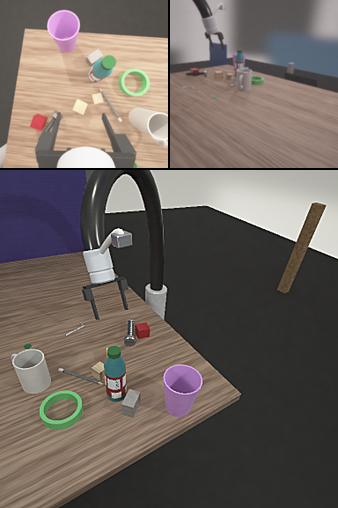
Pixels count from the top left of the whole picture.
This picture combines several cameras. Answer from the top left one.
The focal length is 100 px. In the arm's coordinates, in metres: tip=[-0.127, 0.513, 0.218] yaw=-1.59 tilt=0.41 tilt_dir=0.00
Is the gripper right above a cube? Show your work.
Cube: pixel (80, 107)
Spot straight below the gripper: (79, 106)
Error right in the picture ~ 0.004 m
Error up in the picture ~ -0.002 m
Picture right, in the arm's axes = (cos(yaw), sin(yaw)) = (cos(-1.59), sin(-1.59)) = (-0.019, -1.000)
Picture up, in the arm's axes = (-sin(yaw), cos(yaw)) = (1.000, -0.019)
Move = error right * picture right + error up * picture up = 0.004 * (-0.019, -1.000) + (-0.002) * (1.000, -0.019) = (-0.002, -0.004) m
Goal = tip + move = (-0.127, 0.513) + (-0.002, -0.004) = (-0.129, 0.509) m
Distance to move = sqrt((-0.002)**2 + (-0.004)**2) = 0.004 m
Lined up (within 0.02 m)? 0.004 < 0.02, so yes
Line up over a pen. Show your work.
Pen: pixel (110, 105)
Spot straight below the gripper: (79, 106)
Error right in the picture ~ 0.111 m
Error up in the picture ~ 0.003 m
Picture right, in the arm's axes = (cos(yaw), sin(yaw)) = (cos(-1.59), sin(-1.59)) = (-0.019, -1.000)
Picture up, in the arm's axes = (-sin(yaw), cos(yaw)) = (1.000, -0.019)
Move = error right * picture right + error up * picture up = 0.111 * (-0.019, -1.000) + 0.003 * (1.000, -0.019) = (0.001, -0.111) m
Goal = tip + move = (-0.127, 0.513) + (0.001, -0.111) = (-0.126, 0.402) m
Distance to move = sqrt(0.001**2 + (-0.111)**2) = 0.111 m
Already lined up (within 0.02 m)? 0.111 >= 0.02, so no
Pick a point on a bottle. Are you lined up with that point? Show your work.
Bottle: pixel (100, 69)
Spot straight below the gripper: (79, 106)
Error right in the picture ~ 0.047 m
Error up in the picture ~ 0.099 m
Picture right, in the arm's axes = (cos(yaw), sin(yaw)) = (cos(-1.59), sin(-1.59)) = (-0.019, -1.000)
Picture up, in the arm's axes = (-sin(yaw), cos(yaw)) = (1.000, -0.019)
Move = error right * picture right + error up * picture up = 0.047 * (-0.019, -1.000) + 0.099 * (1.000, -0.019) = (0.098, -0.049) m
Goal = tip + move = (-0.127, 0.513) + (0.098, -0.049) = (-0.029, 0.464) m
Distance to move = sqrt(0.098**2 + (-0.049)**2) = 0.110 m
Lined up (within 0.02 m)? 0.110 >= 0.02, so no
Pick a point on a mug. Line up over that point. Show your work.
Mug: pixel (156, 124)
Spot straight below the gripper: (79, 106)
Error right in the picture ~ 0.240 m
Error up in the picture ~ -0.049 m
Picture right, in the arm's axes = (cos(yaw), sin(yaw)) = (cos(-1.59), sin(-1.59)) = (-0.019, -1.000)
Picture up, in the arm's axes = (-sin(yaw), cos(yaw)) = (1.000, -0.019)
Move = error right * picture right + error up * picture up = 0.240 * (-0.019, -1.000) + (-0.049) * (1.000, -0.019) = (-0.054, -0.239) m
Goal = tip + move = (-0.127, 0.513) + (-0.054, -0.239) = (-0.181, 0.274) m
Distance to move = sqrt((-0.054)**2 + (-0.239)**2) = 0.245 m
Already lined up (within 0.02 m)? 0.245 >= 0.02, so no
